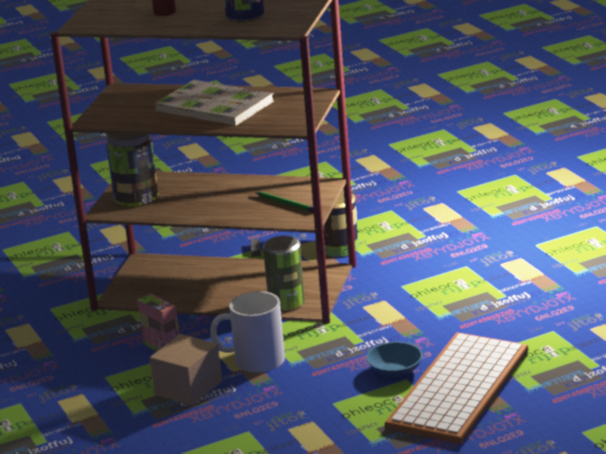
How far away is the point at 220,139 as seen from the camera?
3894mm

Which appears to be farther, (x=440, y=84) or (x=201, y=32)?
(x=440, y=84)

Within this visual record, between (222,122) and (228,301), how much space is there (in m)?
0.353

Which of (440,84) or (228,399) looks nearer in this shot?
(228,399)

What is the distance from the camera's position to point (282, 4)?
3046 mm

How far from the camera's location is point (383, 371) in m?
2.914

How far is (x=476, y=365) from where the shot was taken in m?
2.923

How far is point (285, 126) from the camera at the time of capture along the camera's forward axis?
3.015m

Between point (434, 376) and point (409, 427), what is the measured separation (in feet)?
0.484

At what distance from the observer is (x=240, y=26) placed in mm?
2964

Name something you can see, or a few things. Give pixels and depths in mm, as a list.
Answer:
- box (157, 322): 3040 mm
- pen (285, 201): 3140 mm

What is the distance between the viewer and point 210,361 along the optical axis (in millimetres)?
2931

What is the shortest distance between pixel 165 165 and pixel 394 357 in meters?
0.985

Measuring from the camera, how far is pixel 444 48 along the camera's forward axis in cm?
428.9

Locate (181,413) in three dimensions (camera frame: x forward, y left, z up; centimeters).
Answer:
(289.0, 19.8, -30.4)

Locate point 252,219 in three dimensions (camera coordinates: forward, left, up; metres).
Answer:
(3.102, 0.088, 0.012)

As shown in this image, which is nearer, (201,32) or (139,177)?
(201,32)

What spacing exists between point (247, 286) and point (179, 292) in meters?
0.125
